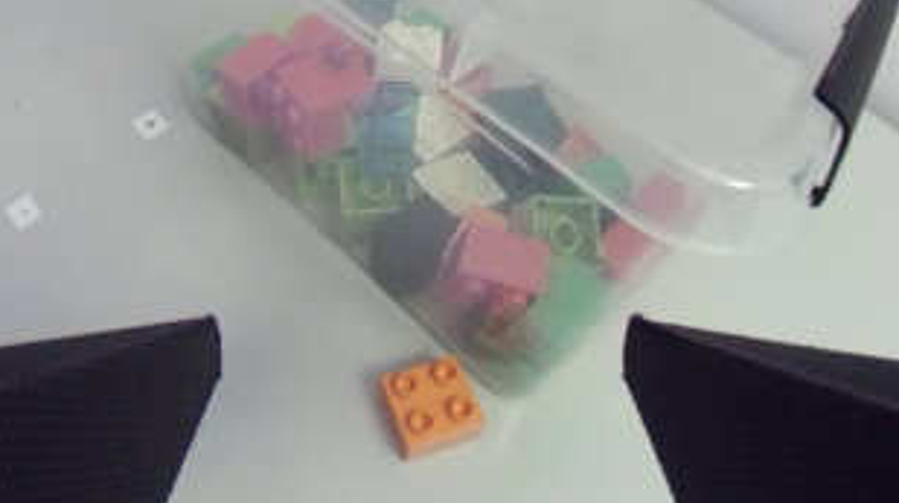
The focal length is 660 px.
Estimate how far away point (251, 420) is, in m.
0.241
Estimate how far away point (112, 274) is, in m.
0.273
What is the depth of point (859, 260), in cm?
32.8
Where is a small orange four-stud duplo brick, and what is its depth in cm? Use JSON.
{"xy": [434, 411], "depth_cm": 23.3}
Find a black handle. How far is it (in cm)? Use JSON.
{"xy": [848, 77], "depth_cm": 12.9}
